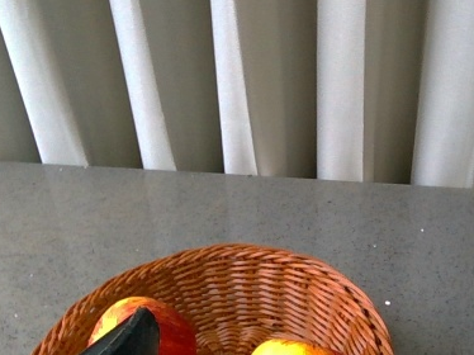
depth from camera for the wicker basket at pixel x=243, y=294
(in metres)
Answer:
Approximately 0.430 m
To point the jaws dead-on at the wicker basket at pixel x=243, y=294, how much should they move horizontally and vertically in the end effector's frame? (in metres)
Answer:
Left by 0.066 m and down by 0.200 m
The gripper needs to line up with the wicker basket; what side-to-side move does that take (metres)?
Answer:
Left by 0.066 m
